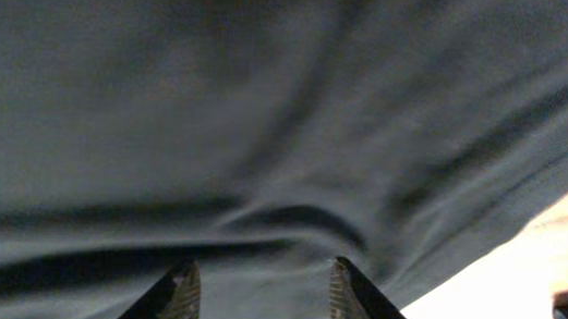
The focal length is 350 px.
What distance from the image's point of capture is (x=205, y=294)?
7.60 inches

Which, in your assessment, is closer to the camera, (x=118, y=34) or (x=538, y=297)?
(x=118, y=34)

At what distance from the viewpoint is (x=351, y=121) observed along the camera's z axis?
143 mm

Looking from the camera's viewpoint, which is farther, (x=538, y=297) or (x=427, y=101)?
(x=538, y=297)

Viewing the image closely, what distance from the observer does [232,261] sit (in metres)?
0.181

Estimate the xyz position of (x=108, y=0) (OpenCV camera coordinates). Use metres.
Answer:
(-0.062, -0.056, 0.120)

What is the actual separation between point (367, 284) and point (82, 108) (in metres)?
0.127

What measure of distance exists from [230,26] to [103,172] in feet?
0.286

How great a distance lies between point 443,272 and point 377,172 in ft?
0.236

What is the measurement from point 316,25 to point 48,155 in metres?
0.127

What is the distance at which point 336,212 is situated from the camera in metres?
0.166

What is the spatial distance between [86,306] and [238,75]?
6.51 inches

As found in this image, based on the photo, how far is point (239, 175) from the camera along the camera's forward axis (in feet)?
0.511

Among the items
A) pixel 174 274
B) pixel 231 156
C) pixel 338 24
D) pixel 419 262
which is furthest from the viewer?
pixel 419 262

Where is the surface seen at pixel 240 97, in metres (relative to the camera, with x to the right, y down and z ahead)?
(-0.017, -0.024, 0.138)

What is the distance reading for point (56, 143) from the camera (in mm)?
147

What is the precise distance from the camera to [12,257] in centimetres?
18.0

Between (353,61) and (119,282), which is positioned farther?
(119,282)

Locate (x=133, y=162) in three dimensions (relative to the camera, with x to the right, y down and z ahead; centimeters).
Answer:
(-6.6, 0.1, 15.2)

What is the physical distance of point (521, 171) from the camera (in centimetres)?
15.4

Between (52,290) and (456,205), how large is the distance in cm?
21.6

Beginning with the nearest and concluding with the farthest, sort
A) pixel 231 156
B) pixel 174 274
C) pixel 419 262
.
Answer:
pixel 174 274 → pixel 231 156 → pixel 419 262

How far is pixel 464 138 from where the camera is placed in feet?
0.482
